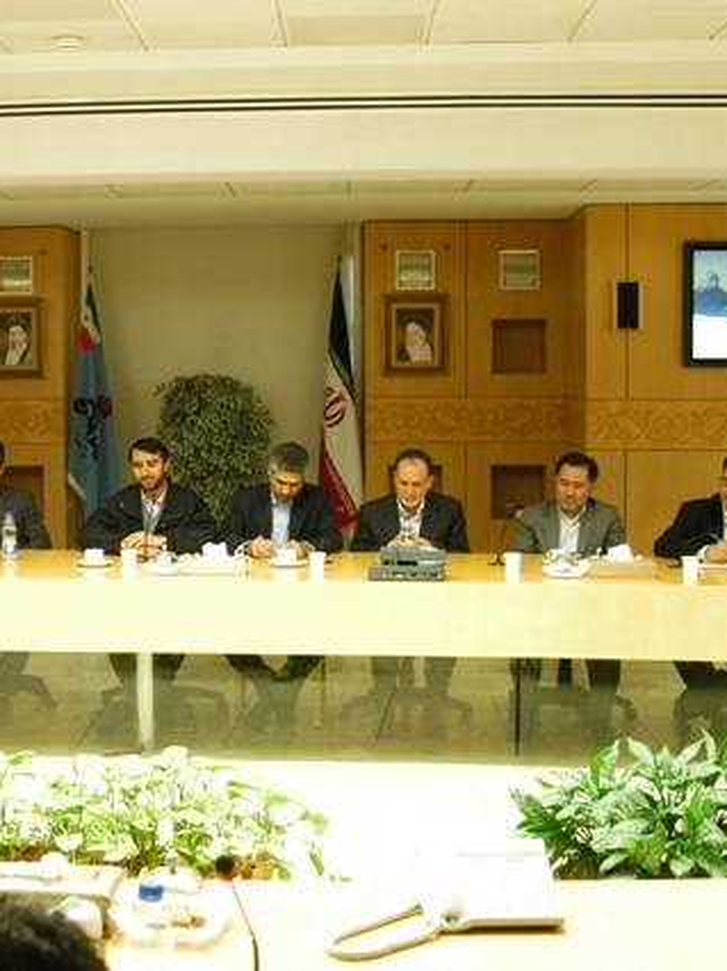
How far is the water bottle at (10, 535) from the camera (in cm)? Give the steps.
Edges: (9, 509), (9, 561)
True span parallel to the image plane ≈ 22.7 cm
Span in pixels = 561 - 509 = 52 px
Focal length ≈ 1460 px
Depth = focal length × true span / span in pixels = 1460 × 22.7 / 52 = 637.3 cm
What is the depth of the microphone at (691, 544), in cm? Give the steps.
Edges: (662, 535), (719, 546)
True span parallel to the image plane ≈ 24.3 cm
Span in pixels = √((719 - 662)² + (546 - 535)²) = 58 px
Depth = focal length × true span / span in pixels = 1460 × 24.3 / 58 = 611.7 cm
